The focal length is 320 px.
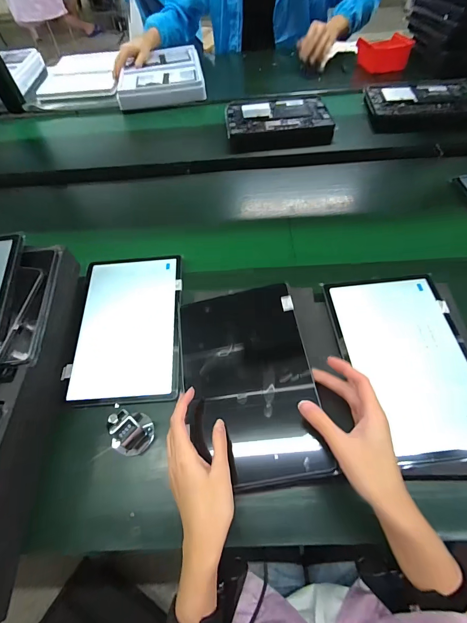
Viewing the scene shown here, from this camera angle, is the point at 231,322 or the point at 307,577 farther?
the point at 307,577

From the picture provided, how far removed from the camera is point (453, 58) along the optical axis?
946 mm

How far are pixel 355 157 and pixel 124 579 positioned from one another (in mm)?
1323

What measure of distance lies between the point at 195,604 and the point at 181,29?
1601 mm

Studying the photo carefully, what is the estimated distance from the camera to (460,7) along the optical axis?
893 mm

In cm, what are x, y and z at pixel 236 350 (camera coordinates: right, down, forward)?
(0.4, 5.4, 43.8)

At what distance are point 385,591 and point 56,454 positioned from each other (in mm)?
419

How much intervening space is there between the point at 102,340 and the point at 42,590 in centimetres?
102.6

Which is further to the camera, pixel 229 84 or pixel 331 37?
pixel 229 84

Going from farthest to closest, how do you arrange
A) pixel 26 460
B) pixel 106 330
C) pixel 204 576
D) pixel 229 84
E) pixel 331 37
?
pixel 229 84 > pixel 331 37 > pixel 106 330 > pixel 26 460 > pixel 204 576

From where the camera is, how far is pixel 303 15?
3.738ft

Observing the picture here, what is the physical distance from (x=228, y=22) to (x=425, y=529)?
1541 mm

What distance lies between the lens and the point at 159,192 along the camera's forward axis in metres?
1.097

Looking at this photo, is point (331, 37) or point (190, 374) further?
point (331, 37)

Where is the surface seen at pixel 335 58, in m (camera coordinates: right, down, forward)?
(0.387, -0.957, 1.199)

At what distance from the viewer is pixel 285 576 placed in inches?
19.52

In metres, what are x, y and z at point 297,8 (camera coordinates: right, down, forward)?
(0.227, -1.074, 1.125)

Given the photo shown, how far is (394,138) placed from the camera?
77.5cm

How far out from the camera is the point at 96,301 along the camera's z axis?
1.729 ft

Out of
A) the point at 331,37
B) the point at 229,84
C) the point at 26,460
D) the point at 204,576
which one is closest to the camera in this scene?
the point at 204,576

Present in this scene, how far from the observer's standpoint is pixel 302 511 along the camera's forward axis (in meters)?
0.392

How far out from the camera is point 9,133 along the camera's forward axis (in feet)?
3.232

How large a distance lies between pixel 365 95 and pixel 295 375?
88.7 cm
